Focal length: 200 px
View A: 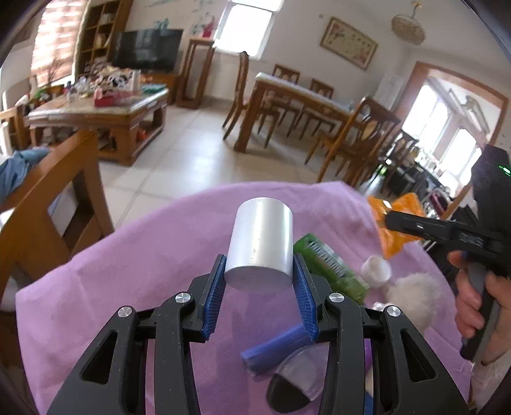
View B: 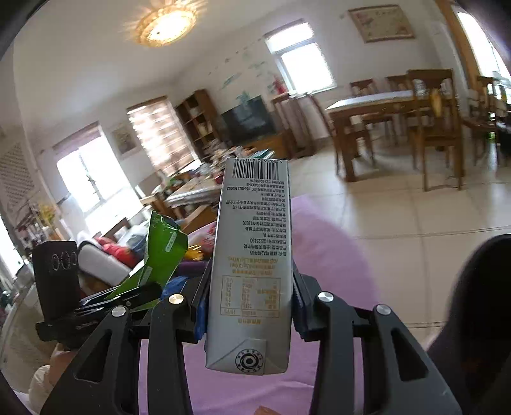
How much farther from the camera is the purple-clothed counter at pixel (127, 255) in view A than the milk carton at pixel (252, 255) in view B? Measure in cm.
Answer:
4.3 cm
